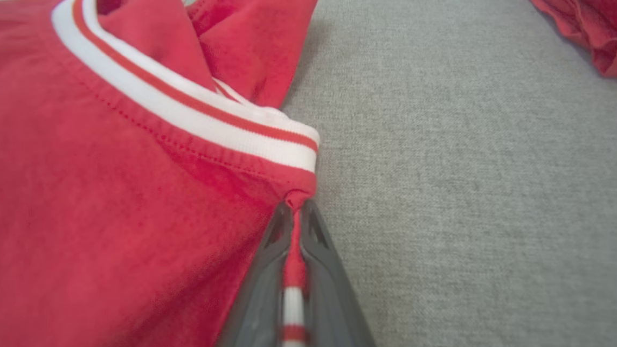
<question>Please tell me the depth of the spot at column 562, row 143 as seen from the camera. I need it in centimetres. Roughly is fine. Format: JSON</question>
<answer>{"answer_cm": 11}</answer>
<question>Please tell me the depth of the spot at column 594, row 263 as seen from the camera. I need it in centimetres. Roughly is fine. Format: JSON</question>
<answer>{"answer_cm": 9}</answer>
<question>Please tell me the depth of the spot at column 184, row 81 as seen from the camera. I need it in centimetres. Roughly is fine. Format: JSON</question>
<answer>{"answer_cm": 12}</answer>
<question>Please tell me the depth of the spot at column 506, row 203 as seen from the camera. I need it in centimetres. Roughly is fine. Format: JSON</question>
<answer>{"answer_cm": 10}</answer>
